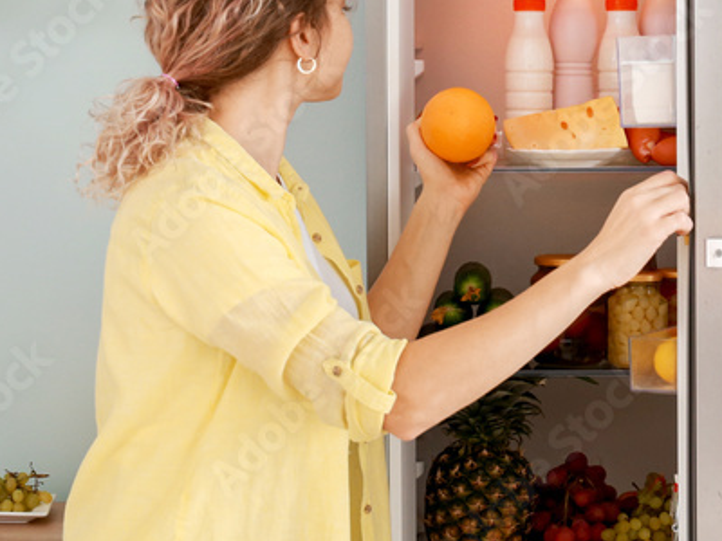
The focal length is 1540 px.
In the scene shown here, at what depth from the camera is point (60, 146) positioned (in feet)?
8.14

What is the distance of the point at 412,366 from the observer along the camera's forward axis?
1.61 metres

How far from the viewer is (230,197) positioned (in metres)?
1.61

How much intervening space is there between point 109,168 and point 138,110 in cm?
7

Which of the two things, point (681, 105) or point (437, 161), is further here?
point (437, 161)

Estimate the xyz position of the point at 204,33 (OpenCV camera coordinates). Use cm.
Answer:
(-17, -26, 167)

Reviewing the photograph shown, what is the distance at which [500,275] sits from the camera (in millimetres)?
2379

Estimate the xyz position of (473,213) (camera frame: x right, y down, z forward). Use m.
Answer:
(0.17, -0.09, 2.35)

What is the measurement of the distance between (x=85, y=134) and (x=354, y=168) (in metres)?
0.43

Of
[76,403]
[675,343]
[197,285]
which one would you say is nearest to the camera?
[197,285]

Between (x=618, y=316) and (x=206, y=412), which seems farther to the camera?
(x=618, y=316)

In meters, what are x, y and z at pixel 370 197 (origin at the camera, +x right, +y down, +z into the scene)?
(0.01, -0.10, 2.05)

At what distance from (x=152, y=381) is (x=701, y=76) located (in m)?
0.67

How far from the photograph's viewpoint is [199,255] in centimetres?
158

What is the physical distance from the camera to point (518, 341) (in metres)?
1.63

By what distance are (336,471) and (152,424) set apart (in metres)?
0.21

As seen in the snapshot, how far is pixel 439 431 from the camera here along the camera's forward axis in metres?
2.23

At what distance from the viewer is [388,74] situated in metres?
2.01

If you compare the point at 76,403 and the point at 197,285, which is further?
the point at 76,403

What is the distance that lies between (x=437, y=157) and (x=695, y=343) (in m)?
0.48

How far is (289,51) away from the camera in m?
1.73

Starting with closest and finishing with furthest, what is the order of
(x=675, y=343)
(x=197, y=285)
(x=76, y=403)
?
(x=197, y=285) → (x=675, y=343) → (x=76, y=403)

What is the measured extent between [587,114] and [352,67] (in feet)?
1.64
